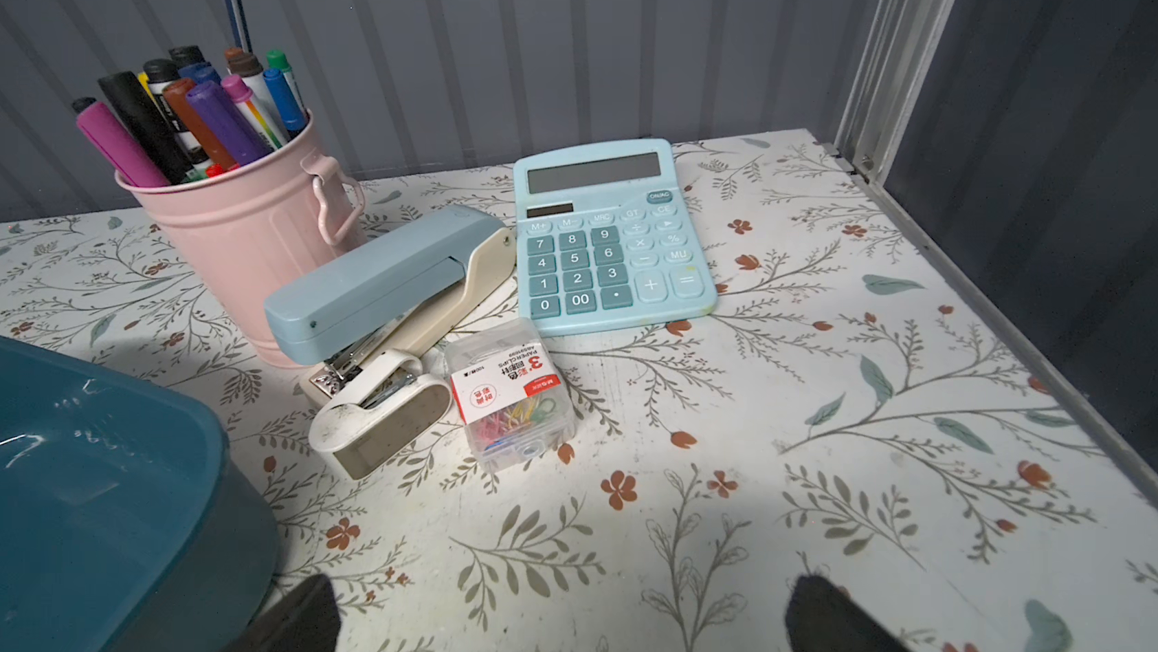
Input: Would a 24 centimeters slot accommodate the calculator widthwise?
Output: yes
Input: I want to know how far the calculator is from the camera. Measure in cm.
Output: 29.5 centimeters
